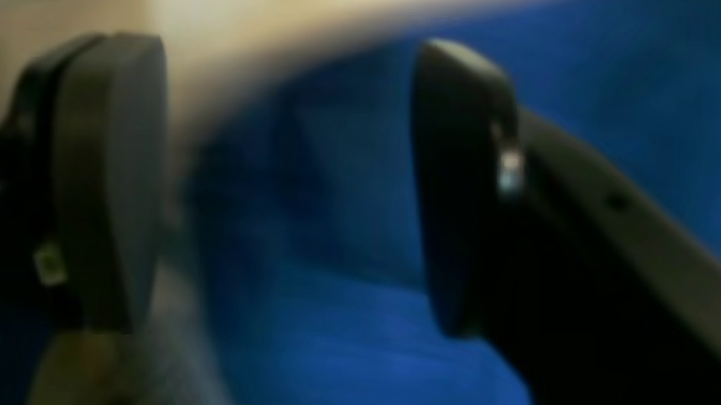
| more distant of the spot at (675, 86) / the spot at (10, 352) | The spot at (675, 86) |
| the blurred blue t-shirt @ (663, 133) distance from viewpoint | 22.0 centimetres |
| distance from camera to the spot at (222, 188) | 22.5 centimetres |
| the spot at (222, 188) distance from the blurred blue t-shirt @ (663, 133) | 14.0 centimetres |
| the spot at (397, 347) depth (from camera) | 22.6 centimetres |
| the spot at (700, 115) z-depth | 21.9 centimetres |
